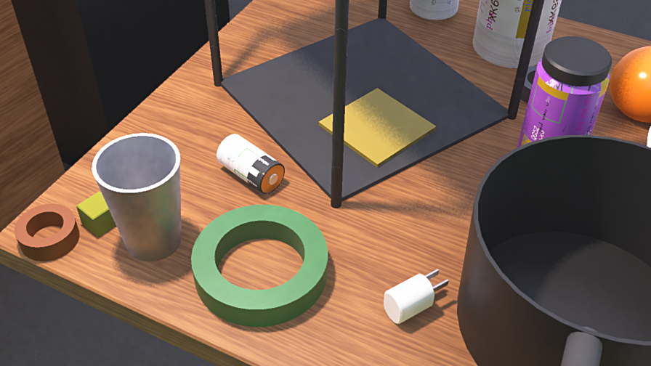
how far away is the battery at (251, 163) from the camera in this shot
715 millimetres from the camera.
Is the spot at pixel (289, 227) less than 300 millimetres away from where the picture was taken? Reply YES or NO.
NO
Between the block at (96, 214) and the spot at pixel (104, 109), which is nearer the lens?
The closer one is the block at (96, 214).
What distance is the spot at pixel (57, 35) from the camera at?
The depth is 1772 millimetres.
